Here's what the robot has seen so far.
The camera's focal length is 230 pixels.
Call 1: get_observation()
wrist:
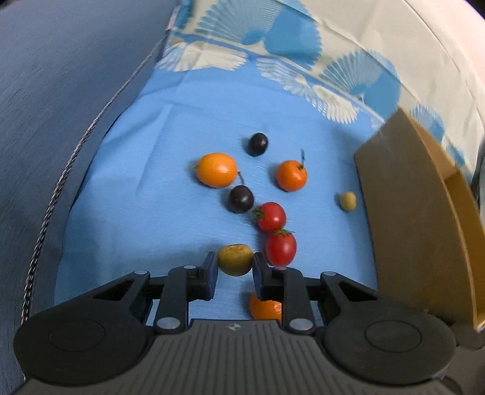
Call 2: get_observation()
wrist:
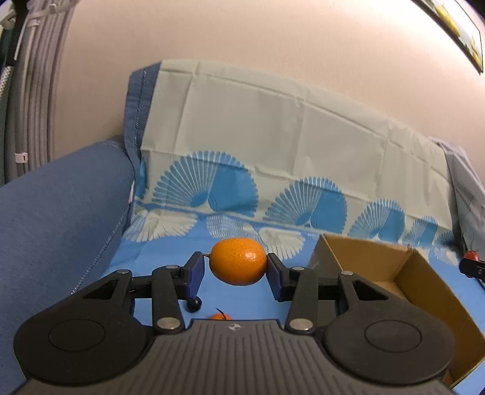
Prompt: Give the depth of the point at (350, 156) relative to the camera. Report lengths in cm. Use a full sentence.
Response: The camera sees the point at (350, 156) at a depth of 60.8 cm.

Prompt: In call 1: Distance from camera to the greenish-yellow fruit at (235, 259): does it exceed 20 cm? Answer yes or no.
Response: No

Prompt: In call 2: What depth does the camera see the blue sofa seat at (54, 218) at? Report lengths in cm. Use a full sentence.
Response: The distance from the camera to the blue sofa seat at (54, 218) is 22.8 cm.

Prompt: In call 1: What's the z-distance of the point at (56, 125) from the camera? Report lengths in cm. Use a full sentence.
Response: The photo places the point at (56, 125) at a depth of 12.0 cm.

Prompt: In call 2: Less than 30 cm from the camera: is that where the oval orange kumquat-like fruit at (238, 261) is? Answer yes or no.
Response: Yes

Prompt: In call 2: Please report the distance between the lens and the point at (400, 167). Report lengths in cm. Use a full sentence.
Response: The estimated depth of the point at (400, 167) from the camera is 63.7 cm.

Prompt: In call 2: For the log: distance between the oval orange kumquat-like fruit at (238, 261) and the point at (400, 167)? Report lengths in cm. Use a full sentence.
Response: Going straight from the oval orange kumquat-like fruit at (238, 261) to the point at (400, 167) covers 78.5 cm.

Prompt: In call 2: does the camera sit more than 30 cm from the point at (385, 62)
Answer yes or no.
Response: Yes

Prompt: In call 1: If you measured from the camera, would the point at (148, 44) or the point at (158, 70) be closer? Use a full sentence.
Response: Between the point at (148, 44) and the point at (158, 70), the one closer to the camera is the point at (148, 44).

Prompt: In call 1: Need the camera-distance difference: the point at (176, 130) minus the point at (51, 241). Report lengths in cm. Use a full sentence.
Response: Compared with the point at (51, 241), the point at (176, 130) is farther from the lens by 12.5 cm.

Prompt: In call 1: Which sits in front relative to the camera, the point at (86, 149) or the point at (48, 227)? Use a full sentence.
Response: Of the point at (86, 149) and the point at (48, 227), the one in front from the camera's view is the point at (48, 227).

